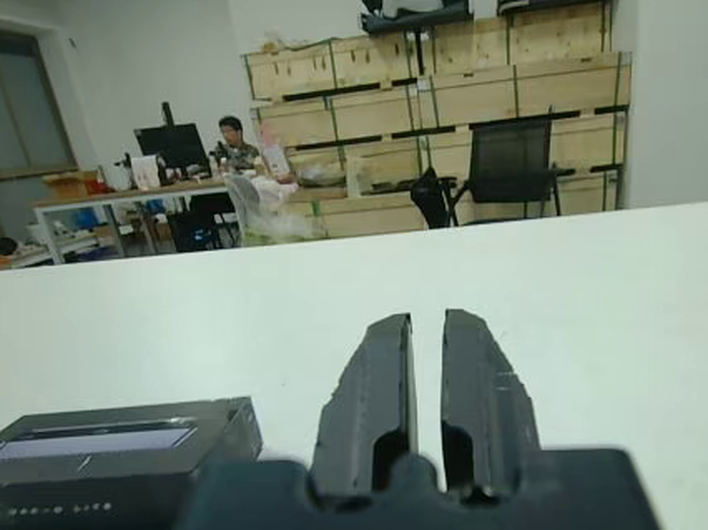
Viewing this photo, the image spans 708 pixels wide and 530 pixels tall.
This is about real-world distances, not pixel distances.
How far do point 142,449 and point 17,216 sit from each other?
17.857 feet

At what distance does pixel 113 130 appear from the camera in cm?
496.5

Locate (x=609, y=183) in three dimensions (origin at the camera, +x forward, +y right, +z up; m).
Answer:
(2.486, 1.314, 0.429)

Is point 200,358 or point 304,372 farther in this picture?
point 200,358

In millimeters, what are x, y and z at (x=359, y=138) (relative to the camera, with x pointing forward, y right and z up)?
(2970, 44, 704)

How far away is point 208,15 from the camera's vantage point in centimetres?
445.0

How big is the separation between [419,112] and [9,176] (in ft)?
12.78

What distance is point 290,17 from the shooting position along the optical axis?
3.08 metres

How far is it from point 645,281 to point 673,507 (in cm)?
26.2

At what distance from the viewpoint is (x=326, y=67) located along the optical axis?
9.658 ft

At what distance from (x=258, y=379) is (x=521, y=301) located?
200 mm

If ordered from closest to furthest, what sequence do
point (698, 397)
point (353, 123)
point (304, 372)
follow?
point (698, 397), point (304, 372), point (353, 123)

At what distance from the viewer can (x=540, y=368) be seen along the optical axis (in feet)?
0.84

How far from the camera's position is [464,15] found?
8.536 ft

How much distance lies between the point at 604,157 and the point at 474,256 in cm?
231.1

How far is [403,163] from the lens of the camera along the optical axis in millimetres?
2903

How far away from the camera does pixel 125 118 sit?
4.89 m

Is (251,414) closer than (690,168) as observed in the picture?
Yes

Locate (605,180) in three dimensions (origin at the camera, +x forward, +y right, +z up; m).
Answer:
(2.488, 1.295, 0.446)

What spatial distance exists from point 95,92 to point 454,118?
3.63 metres

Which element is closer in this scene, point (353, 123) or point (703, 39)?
point (703, 39)

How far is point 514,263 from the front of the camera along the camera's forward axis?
476mm

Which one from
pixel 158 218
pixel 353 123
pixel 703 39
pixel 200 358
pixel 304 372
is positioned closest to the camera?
pixel 304 372
